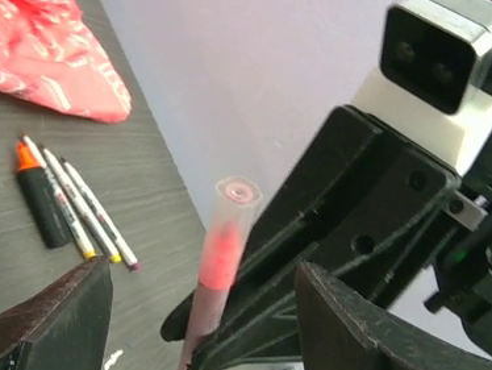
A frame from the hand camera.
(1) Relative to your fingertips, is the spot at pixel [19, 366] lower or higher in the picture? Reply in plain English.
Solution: The spot at pixel [19, 366] is lower in the picture.
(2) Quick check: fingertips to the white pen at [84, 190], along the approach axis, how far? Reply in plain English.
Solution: Close to 26.0 cm.
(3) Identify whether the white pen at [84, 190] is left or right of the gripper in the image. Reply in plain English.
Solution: From what I can see, left.
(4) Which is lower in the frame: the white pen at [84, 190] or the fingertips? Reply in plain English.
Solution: The fingertips are lower in the frame.
